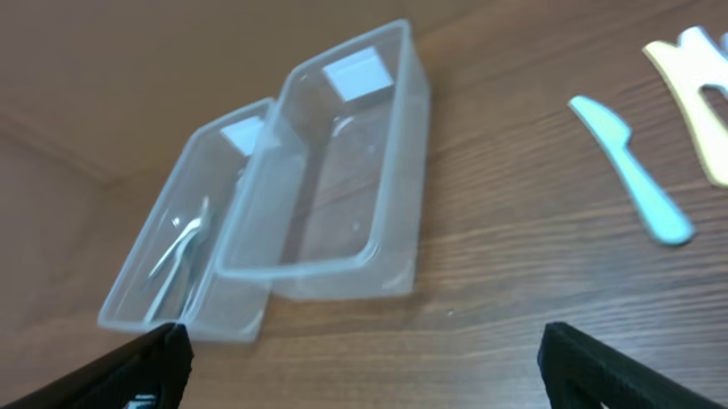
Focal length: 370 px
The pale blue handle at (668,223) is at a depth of 10.3 inches.
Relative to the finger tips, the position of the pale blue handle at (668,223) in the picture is higher.
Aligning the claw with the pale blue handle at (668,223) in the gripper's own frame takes 8.6 inches right and 2.0 inches down.
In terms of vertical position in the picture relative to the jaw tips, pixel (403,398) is further down.
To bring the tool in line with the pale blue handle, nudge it right.
